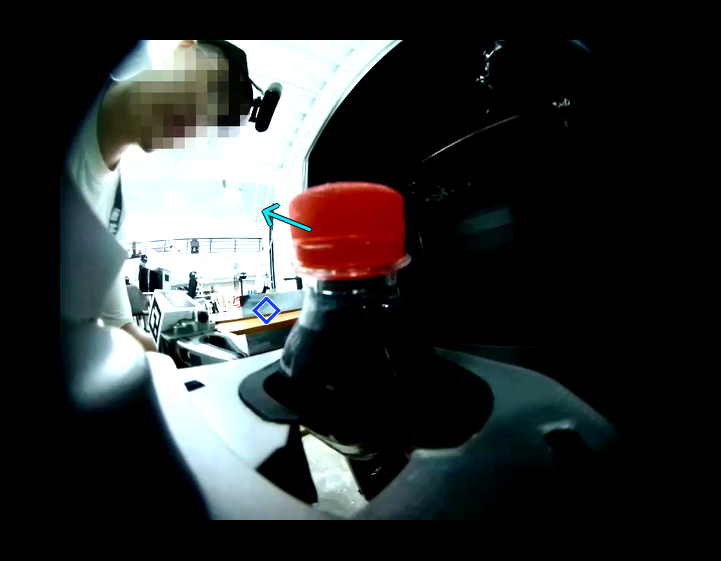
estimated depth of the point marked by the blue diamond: 75 cm
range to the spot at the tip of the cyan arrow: 555 cm
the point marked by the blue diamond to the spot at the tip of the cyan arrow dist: 699 cm
